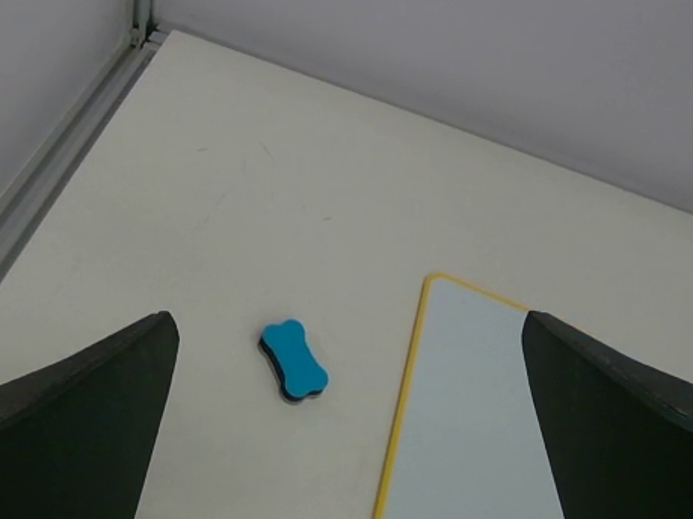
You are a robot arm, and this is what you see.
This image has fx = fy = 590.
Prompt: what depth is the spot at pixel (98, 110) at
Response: 0.701 m

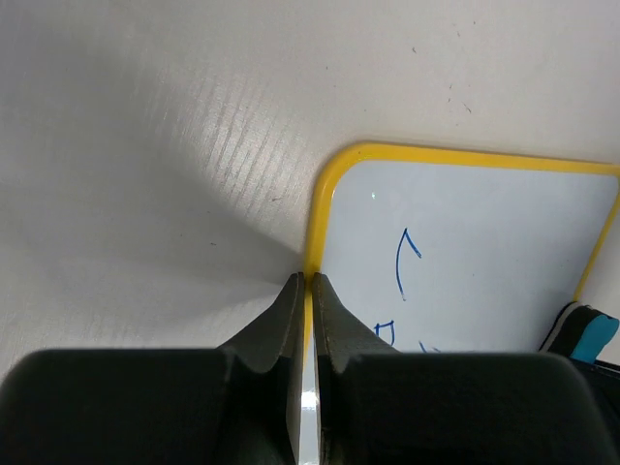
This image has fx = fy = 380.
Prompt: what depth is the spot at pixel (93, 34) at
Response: 0.095 m

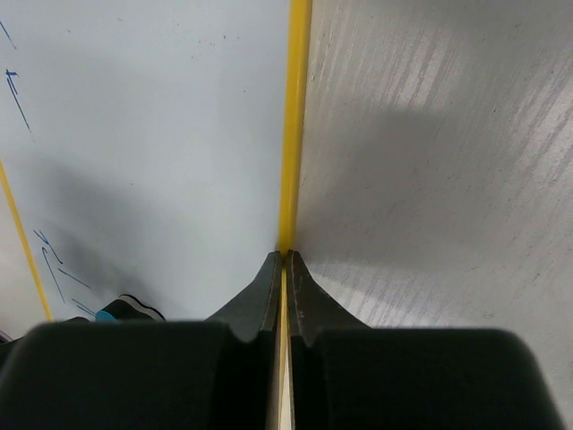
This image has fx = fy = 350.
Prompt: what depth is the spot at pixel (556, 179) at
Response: 0.101 m

